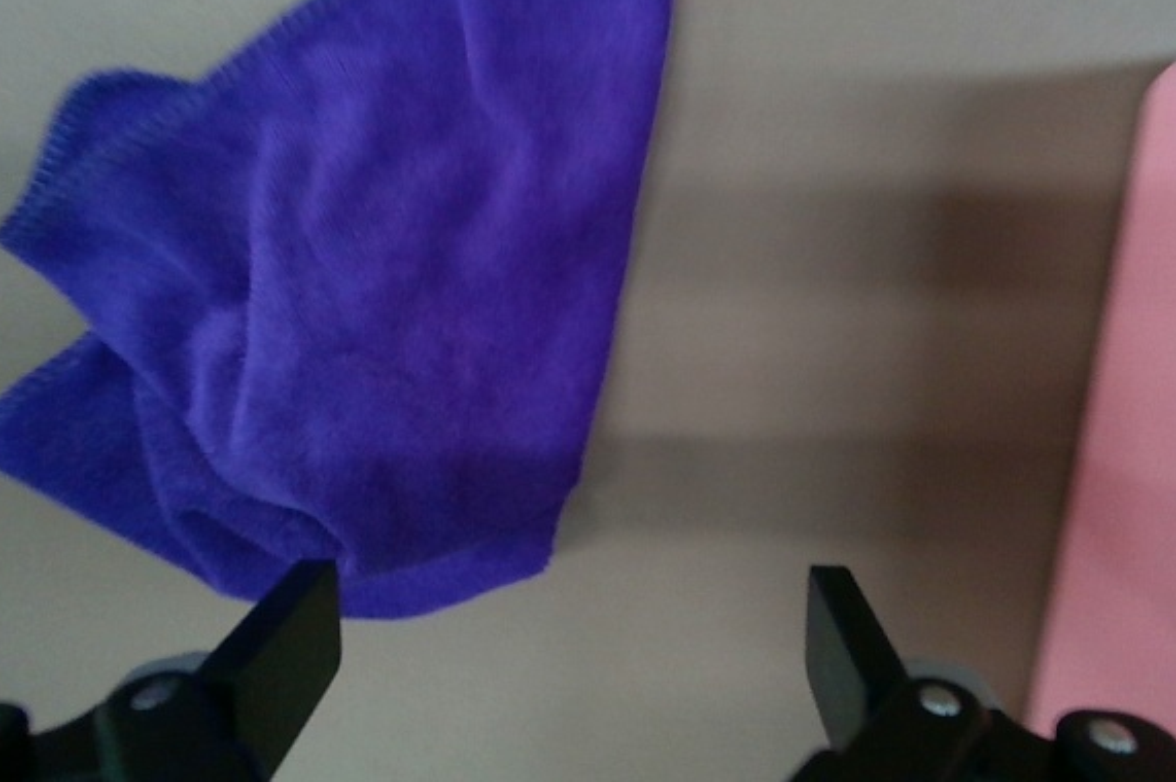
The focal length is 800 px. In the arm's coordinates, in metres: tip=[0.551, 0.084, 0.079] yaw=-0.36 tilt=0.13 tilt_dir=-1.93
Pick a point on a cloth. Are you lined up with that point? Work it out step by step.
Cloth: at (384, 291)
Spot straight below the gripper: (593, 436)
Gap right in the image ≈ -0.053 m
Gap up in the image ≈ 0.047 m
Image right, in the arm's axes = (cos(yaw), sin(yaw)) = (cos(-0.36), sin(-0.36)) = (0.936, -0.352)
Image up, in the arm's axes = (-sin(yaw), cos(yaw)) = (0.352, 0.936)
Move = gap right · image right + gap up · image up = -0.053 · (0.936, -0.352) + 0.047 · (0.352, 0.936) = (-0.033, 0.063) m
New position = tip + move = (0.551, 0.084) + (-0.033, 0.063) = (0.518, 0.147) m
Length of the move = √((-0.033)² + 0.063²) = 0.071 m
Lined up (within 0.02 m)? 0.071 ≥ 0.02, so no
